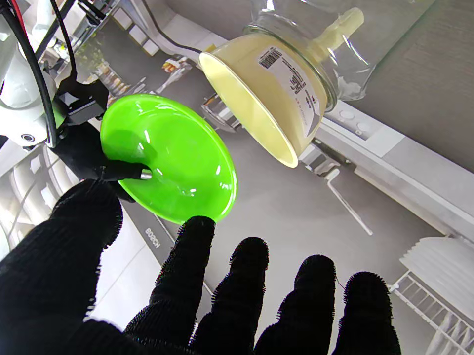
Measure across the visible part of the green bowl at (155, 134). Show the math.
True size ≈ 17.8 cm
Edge pixels: (113, 103), (225, 215)
Apparent size = √((225 - 113)² + (215 - 103)²) = 158 px
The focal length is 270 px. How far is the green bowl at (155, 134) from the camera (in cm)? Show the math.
Distance from the camera = focal length · true size / apparent size = 270 · 17.8 / 158 = 30.4 cm
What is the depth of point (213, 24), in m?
0.731
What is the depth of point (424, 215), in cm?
40.5
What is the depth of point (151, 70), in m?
0.838
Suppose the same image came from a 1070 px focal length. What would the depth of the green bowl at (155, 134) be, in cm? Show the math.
Distance from the camera = focal length · true size / apparent size = 1070 · 17.8 / 158 = 120.5 cm
